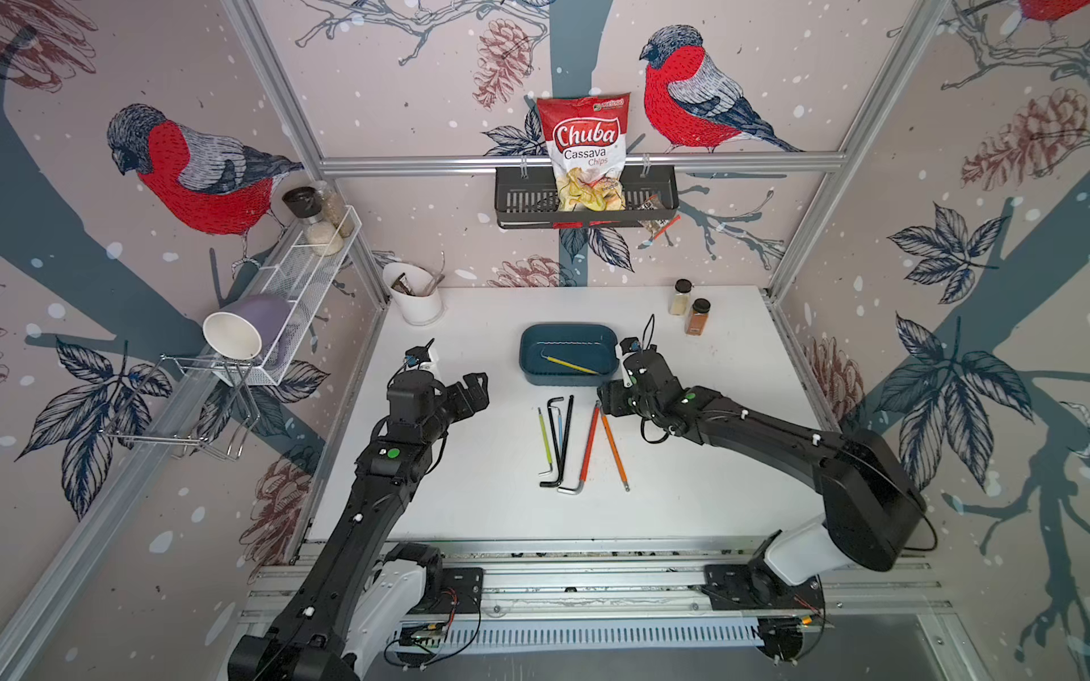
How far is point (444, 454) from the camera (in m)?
0.690
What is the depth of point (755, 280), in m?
1.249
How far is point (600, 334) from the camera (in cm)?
106.3
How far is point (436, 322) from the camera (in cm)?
115.9
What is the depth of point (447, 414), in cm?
68.3
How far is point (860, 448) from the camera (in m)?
0.481
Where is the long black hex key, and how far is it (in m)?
(571, 399), 1.005 m
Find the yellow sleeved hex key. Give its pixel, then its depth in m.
(541, 349), 1.092 m
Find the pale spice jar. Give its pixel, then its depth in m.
(679, 305), 1.159 m
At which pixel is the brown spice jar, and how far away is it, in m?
(696, 326), 1.101 m
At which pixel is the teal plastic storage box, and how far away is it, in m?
(583, 354), 1.091 m
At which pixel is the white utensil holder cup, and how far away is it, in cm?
(419, 302), 112.2 cm
